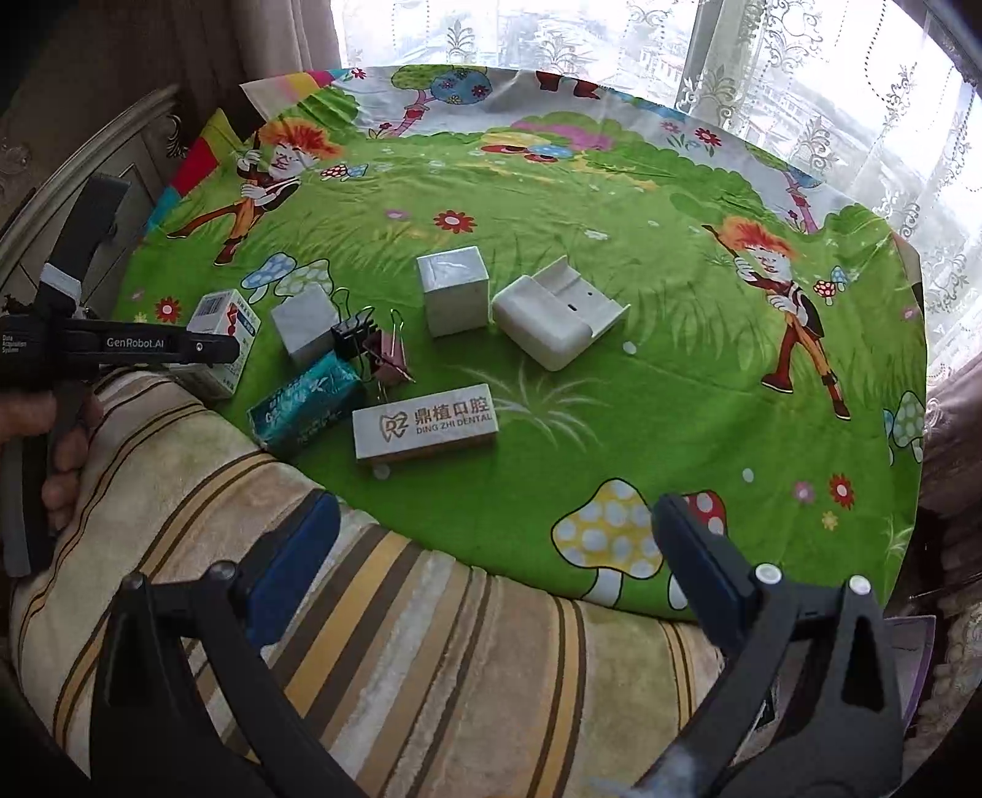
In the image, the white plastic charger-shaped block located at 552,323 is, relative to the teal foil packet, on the right.
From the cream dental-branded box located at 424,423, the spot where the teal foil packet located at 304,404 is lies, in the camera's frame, 2.7 inches to the left, 0.4 inches up and 0.4 inches back.
